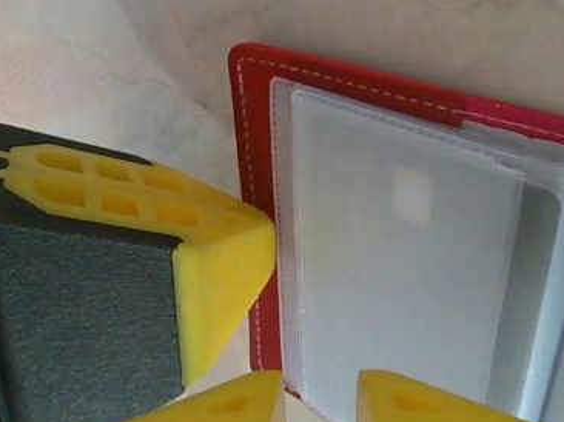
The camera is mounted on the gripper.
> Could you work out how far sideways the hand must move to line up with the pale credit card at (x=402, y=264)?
right by 18 millimetres
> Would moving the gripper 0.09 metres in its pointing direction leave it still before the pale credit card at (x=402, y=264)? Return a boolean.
false
